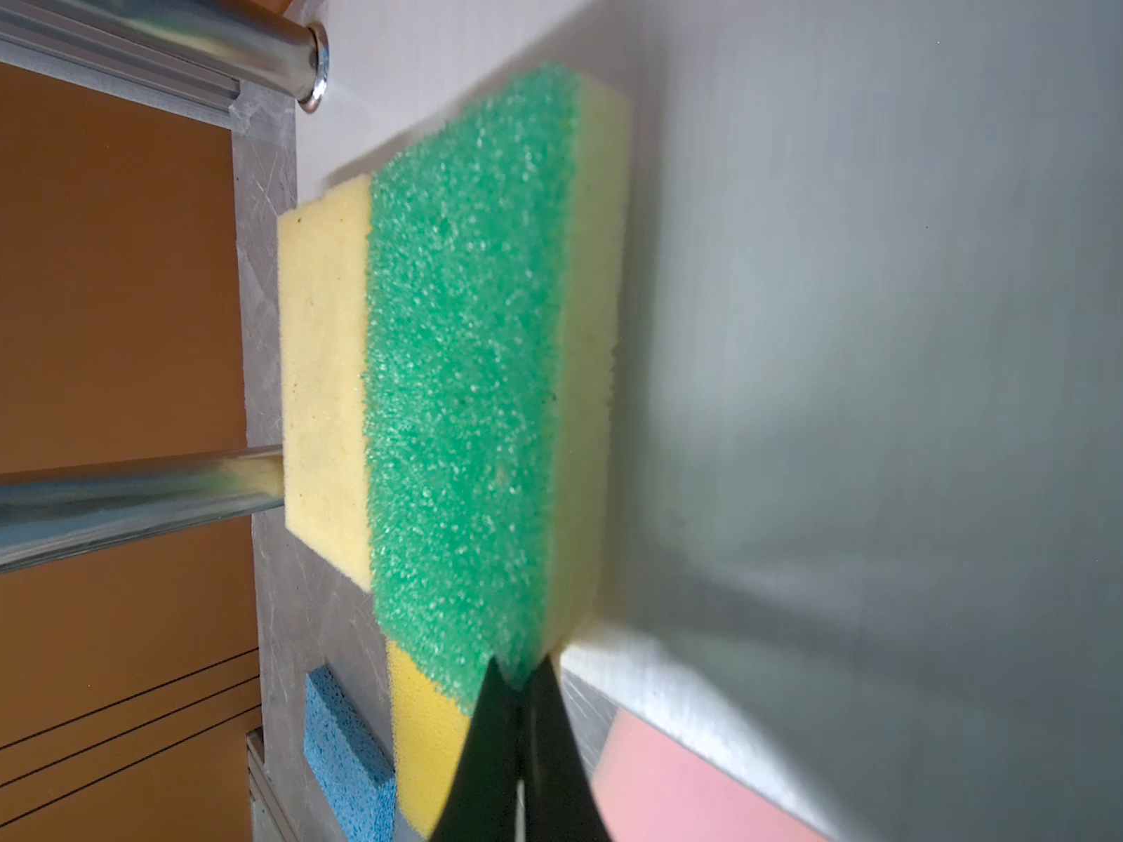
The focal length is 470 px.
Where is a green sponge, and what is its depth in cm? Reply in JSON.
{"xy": [496, 235], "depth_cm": 8.9}
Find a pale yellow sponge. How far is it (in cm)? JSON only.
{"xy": [323, 229], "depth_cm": 15.2}
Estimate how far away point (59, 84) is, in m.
0.452
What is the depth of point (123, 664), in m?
0.517
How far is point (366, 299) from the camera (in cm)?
13.3
